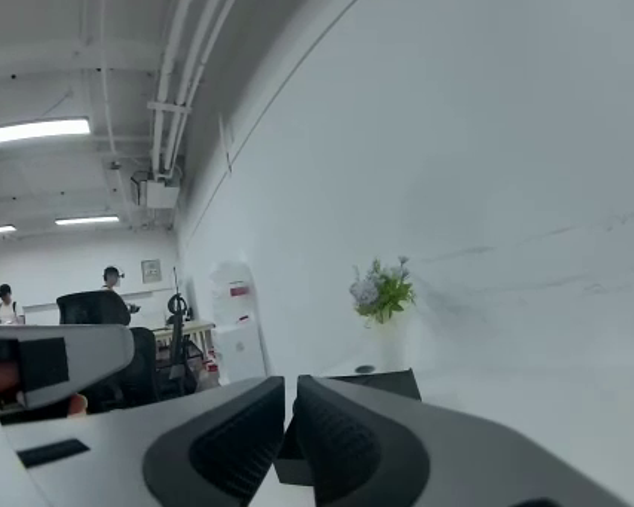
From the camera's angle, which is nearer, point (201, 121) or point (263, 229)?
point (263, 229)

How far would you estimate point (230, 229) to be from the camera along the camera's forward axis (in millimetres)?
1819

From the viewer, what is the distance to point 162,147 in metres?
2.24

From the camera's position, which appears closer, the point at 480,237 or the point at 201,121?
the point at 480,237

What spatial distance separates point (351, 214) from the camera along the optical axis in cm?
82.3

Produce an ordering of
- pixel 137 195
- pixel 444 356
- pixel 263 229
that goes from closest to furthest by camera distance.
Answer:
pixel 444 356, pixel 263 229, pixel 137 195

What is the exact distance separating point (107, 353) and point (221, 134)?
2241 mm

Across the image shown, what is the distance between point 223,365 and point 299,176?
1287 millimetres

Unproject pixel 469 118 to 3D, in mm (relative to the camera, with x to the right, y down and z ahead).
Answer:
(395, -345, 482)

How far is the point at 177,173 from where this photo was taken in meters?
3.06

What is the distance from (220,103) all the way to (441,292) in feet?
7.95

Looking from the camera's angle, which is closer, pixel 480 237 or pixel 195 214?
pixel 480 237

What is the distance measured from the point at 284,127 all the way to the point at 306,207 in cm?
49.6

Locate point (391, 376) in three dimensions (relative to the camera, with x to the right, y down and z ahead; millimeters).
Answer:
(166, 263, 442)

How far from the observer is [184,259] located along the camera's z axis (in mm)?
3985

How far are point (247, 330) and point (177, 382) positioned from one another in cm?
56.5

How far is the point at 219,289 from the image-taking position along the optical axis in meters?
1.42

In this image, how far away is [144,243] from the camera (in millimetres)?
4460

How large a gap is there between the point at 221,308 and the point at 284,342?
20.43 inches

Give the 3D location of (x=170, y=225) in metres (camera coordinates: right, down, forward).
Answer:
(-3.611, -0.747, 4.872)

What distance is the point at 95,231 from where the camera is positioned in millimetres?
3791

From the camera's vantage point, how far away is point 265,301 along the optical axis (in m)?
1.41

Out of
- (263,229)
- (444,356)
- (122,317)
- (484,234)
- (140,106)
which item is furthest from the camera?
(140,106)
